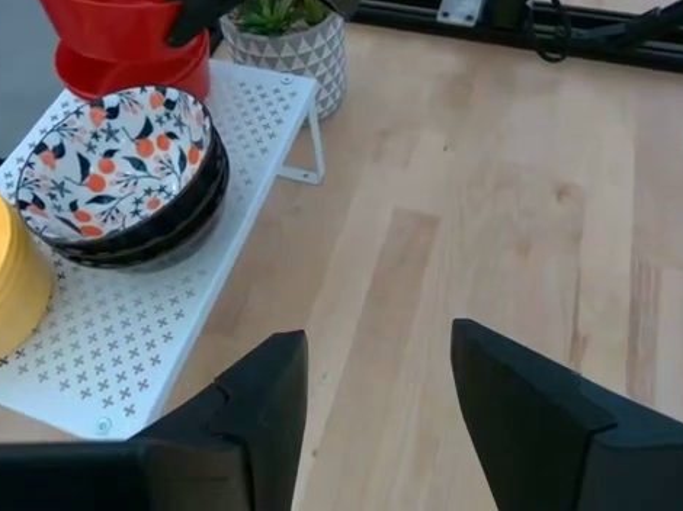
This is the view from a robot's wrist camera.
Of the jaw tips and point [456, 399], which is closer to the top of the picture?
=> the jaw tips
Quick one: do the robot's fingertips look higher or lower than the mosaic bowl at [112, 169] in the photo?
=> lower
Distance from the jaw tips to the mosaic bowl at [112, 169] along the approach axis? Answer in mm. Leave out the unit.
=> 225
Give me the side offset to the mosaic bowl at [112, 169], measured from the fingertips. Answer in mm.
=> left: 160
